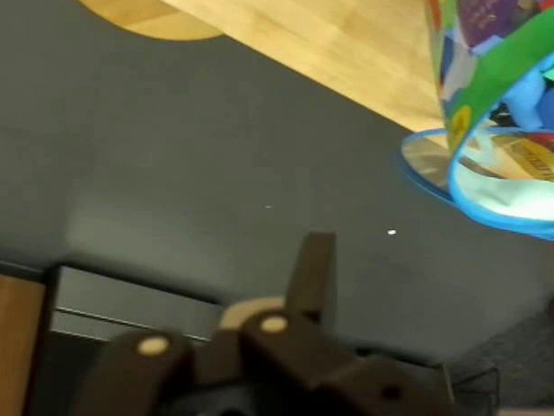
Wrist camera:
Estimate the distance from the camera to the spot at x=380, y=215.
Answer:
Around 2.60 metres.
Please tell me the depth of the spot at x=367, y=127 as seen from the camera.
Answer:
Around 2.18 metres.
Any idea how far the spot at x=59, y=150 is from the spot at x=139, y=126?
Answer:
Around 0.27 metres.
Could you estimate how far the spot at x=59, y=150 is from the camera?
Answer:
Around 2.20 metres.
